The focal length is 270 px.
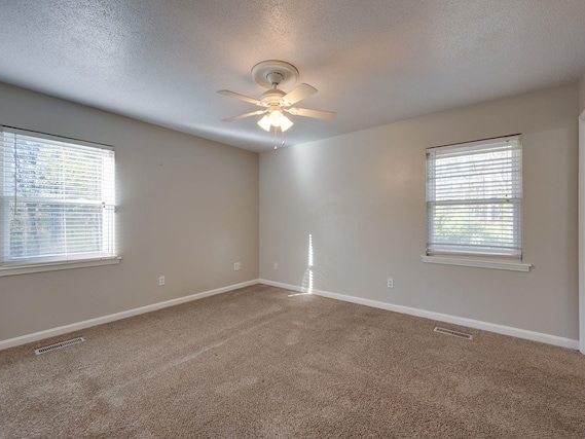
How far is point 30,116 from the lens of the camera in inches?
111

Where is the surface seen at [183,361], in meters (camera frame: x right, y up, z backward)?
(-0.95, -1.24, -2.42)

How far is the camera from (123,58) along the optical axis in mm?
2184

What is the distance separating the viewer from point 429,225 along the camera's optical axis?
326 cm

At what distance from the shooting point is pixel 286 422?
1.66 meters

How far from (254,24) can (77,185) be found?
8.78 feet

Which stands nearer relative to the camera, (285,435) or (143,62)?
(285,435)

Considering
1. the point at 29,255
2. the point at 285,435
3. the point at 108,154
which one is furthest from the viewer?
the point at 108,154

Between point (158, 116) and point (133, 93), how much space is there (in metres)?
0.65

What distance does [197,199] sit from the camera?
4274 mm

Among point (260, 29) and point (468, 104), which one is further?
point (468, 104)

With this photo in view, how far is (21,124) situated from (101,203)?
985 millimetres

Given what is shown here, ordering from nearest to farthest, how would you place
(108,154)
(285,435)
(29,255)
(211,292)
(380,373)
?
(285,435)
(380,373)
(29,255)
(108,154)
(211,292)

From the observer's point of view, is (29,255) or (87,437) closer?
(87,437)

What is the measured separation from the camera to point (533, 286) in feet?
8.56

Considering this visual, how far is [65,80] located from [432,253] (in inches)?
165

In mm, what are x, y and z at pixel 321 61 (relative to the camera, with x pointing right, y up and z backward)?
(233, 1255, -2144)

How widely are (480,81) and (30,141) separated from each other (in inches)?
173

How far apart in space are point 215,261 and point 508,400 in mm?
3890

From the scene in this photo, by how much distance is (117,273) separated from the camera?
3.44m

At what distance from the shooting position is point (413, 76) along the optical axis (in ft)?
7.73

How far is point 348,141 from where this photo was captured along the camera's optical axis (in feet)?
13.0

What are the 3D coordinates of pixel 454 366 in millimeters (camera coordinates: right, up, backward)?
(1352, -1221, -2194)
